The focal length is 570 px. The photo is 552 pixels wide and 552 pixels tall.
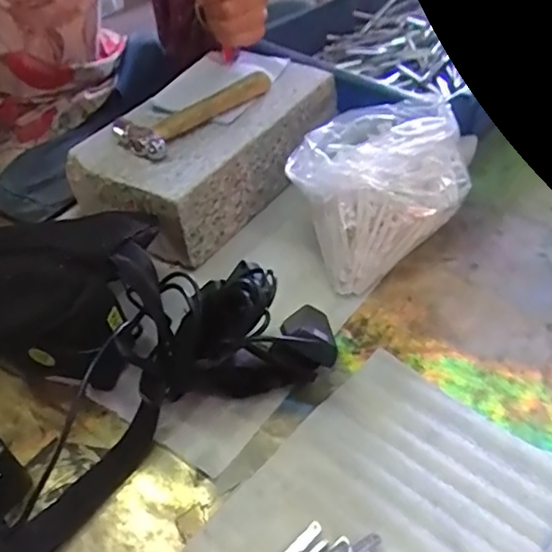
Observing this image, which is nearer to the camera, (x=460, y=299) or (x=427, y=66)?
(x=460, y=299)

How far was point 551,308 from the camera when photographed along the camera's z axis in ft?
1.448

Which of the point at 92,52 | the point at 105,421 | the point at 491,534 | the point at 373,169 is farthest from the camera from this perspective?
the point at 92,52

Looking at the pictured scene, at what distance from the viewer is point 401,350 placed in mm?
427

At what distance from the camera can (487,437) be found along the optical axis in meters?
0.368

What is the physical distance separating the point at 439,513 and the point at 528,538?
0.160ft

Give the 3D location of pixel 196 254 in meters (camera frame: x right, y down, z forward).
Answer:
(-0.069, -0.019, 0.493)

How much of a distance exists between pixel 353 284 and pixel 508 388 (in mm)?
137

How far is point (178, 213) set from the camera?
45.5cm

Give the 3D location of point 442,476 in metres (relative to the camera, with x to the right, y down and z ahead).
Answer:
(0.102, 0.123, 0.350)

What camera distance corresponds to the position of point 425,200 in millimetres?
448

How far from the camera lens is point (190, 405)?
40.2 centimetres

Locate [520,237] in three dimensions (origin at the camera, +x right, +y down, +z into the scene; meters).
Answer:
(0.216, -0.034, 0.506)

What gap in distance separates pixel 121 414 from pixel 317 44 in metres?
0.570

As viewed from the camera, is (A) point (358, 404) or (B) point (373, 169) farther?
(B) point (373, 169)

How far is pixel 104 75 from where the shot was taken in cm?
81.1

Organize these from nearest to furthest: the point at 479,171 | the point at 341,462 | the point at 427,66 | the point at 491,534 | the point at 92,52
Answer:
the point at 491,534, the point at 341,462, the point at 479,171, the point at 427,66, the point at 92,52

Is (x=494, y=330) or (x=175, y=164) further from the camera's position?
(x=175, y=164)

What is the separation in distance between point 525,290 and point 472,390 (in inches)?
4.49

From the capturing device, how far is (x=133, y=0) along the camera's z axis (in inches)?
93.15

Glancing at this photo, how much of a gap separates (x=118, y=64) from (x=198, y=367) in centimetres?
62.7

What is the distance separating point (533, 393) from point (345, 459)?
0.138 meters

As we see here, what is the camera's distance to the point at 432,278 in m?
0.479
